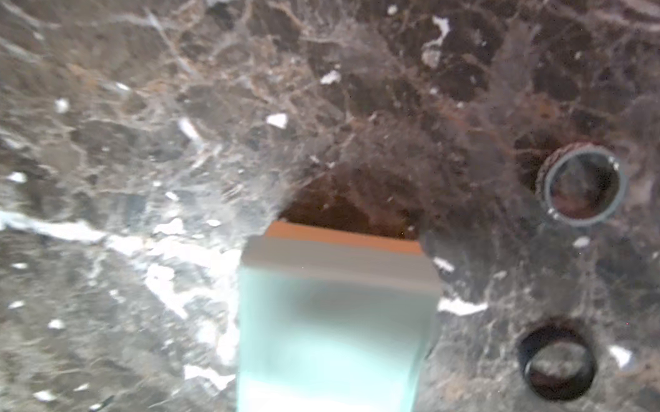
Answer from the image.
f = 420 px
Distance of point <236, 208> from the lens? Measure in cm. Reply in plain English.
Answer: The depth of point <236, 208> is 13.8 cm.
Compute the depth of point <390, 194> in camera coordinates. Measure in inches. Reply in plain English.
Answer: Point <390, 194> has a depth from the camera of 5.2 in.
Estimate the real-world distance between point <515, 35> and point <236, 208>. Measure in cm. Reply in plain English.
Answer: Measured point to point, point <515, 35> and point <236, 208> are 9.5 cm apart.
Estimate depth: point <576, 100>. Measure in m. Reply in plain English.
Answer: From the viewpoint of this photo, point <576, 100> is 0.119 m away.
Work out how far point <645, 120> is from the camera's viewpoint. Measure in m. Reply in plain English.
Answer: Point <645, 120> lies at roughly 0.119 m from the camera.
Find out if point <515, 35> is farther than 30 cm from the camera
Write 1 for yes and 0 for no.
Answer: 0
